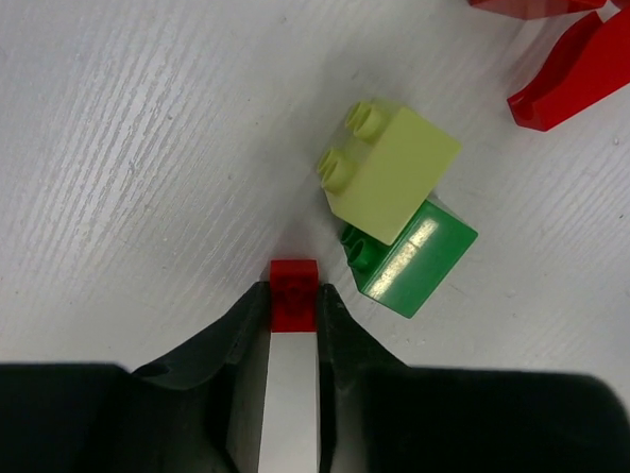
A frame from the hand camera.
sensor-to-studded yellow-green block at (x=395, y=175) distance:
105 millimeters
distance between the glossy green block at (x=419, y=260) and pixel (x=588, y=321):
101 millimeters
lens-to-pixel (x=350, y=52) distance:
121 millimeters
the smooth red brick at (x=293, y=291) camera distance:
139 millimeters
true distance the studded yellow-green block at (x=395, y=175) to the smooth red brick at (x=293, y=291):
55 millimeters
